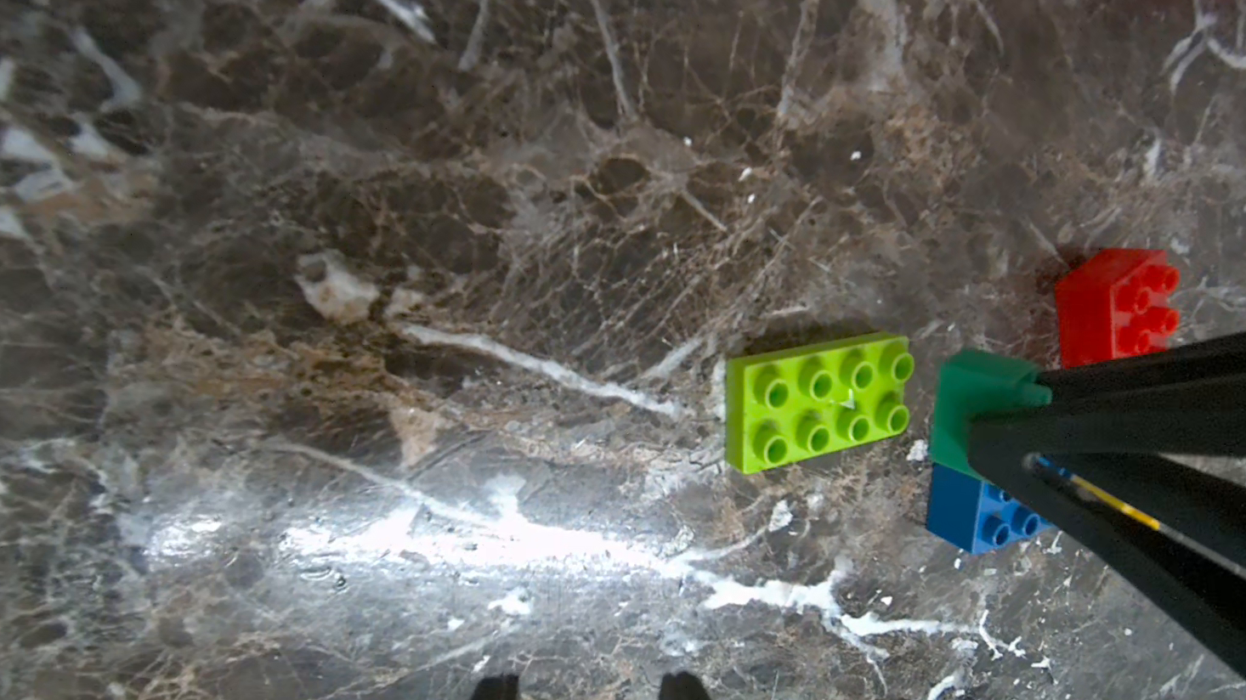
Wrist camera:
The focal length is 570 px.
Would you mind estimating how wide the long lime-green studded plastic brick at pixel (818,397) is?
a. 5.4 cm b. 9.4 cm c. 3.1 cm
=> c
